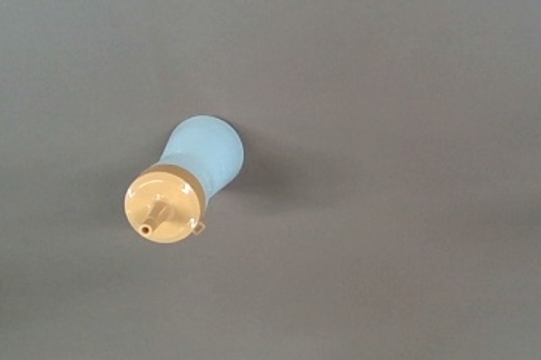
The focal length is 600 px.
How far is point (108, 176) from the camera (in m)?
0.573
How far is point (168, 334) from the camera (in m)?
0.625
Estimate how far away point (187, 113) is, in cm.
55.3
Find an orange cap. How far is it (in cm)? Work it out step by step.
Location: (165, 197)
Edge pixels: (125, 203), (205, 203)
Size in the image = 205 - 125 = 80 px
Physical size ≈ 5.6 cm
Depth = focal length × physical size / size in the image = 600 × 5.6 / 80 = 42.0 cm
